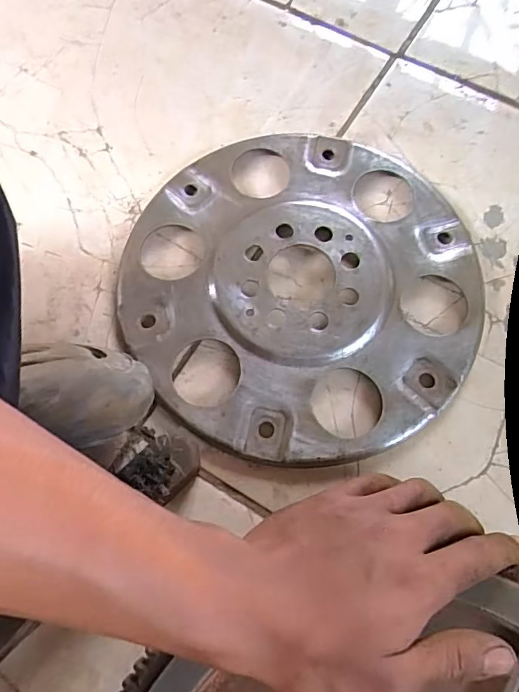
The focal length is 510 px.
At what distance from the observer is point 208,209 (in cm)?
39.8

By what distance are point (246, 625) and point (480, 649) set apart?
4.40 inches

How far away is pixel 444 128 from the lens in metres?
0.421

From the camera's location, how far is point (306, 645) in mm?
218

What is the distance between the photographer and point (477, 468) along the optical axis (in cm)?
33.5

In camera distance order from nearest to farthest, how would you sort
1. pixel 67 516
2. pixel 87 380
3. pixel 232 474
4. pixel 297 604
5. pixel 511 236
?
pixel 67 516
pixel 297 604
pixel 87 380
pixel 232 474
pixel 511 236

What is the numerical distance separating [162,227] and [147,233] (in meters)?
0.013

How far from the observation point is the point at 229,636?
0.689ft

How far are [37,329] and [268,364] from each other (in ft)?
0.568

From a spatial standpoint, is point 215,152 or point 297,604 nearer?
point 297,604

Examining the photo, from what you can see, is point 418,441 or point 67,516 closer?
point 67,516

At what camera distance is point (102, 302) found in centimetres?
38.4

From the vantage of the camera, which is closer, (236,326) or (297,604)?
(297,604)

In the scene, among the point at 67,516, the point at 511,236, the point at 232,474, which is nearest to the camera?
the point at 67,516

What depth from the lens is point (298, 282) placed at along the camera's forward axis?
0.385 m

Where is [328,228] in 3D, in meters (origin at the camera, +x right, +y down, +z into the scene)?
(0.052, -0.088, 0.383)

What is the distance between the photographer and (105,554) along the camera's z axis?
7.53 inches

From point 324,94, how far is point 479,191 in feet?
0.503

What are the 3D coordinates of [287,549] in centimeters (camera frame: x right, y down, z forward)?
(1.4, 9.9, 24.8)

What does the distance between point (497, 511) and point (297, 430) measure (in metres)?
0.137

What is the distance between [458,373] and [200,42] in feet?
1.206

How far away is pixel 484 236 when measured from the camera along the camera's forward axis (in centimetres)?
38.8

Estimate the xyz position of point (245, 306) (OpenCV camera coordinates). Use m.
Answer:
(-0.010, -0.028, 0.363)
